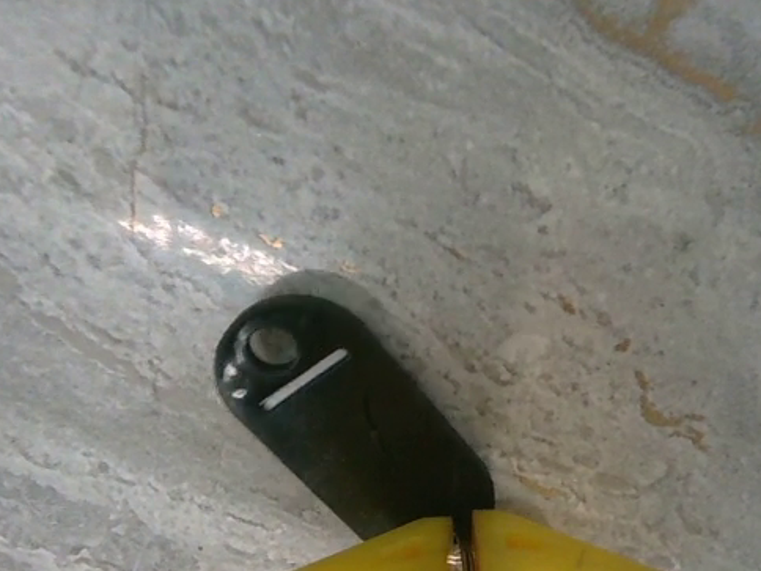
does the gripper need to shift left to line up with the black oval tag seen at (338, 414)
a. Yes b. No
a
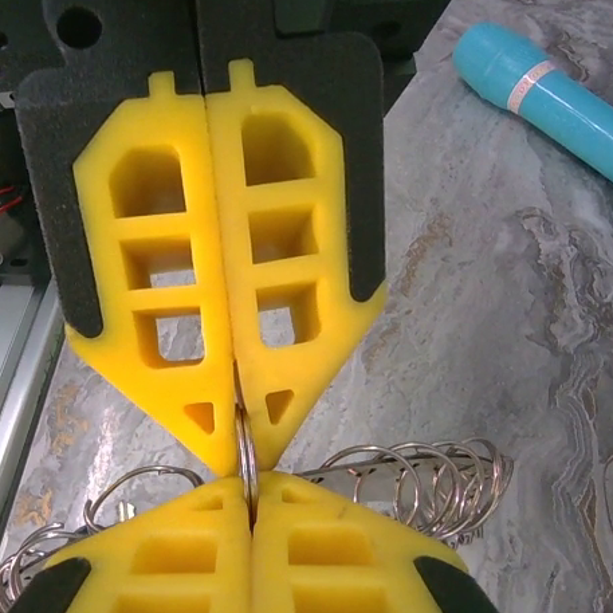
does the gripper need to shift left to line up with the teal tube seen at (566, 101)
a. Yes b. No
b
